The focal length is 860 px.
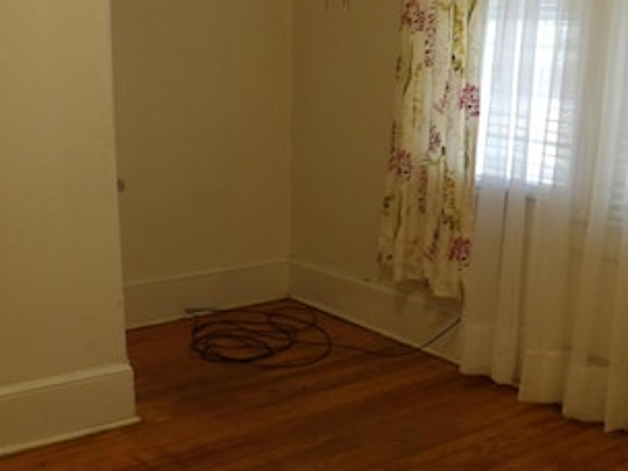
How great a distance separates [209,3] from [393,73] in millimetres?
905

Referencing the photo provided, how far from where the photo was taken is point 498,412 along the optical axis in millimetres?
2978

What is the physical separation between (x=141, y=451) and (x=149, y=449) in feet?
0.09

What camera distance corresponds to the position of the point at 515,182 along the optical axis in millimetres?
3028

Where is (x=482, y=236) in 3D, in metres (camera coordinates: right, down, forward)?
(0.62, 0.01, 3.17)

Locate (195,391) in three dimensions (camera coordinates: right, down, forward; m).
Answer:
(-0.44, 0.58, 3.18)

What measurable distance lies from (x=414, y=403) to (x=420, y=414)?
9cm

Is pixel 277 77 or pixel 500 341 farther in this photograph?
pixel 277 77

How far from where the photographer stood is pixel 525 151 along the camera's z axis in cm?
298

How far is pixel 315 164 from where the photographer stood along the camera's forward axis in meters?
4.12

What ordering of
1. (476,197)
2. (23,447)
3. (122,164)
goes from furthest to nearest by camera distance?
(122,164) → (476,197) → (23,447)

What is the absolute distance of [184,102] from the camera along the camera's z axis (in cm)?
391

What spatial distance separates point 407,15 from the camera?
11.1 feet

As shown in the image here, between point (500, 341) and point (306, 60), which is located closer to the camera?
point (500, 341)

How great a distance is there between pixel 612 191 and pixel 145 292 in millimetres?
2112

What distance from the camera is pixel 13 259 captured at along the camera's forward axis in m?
2.64

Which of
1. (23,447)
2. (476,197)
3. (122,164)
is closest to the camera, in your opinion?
(23,447)

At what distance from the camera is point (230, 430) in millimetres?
2847

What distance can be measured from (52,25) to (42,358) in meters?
1.01

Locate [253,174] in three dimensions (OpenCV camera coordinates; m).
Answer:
(-0.29, -0.29, 4.16)

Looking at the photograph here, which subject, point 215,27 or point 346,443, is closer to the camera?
point 346,443

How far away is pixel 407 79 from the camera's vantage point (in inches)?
134

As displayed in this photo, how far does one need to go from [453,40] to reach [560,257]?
34.8 inches
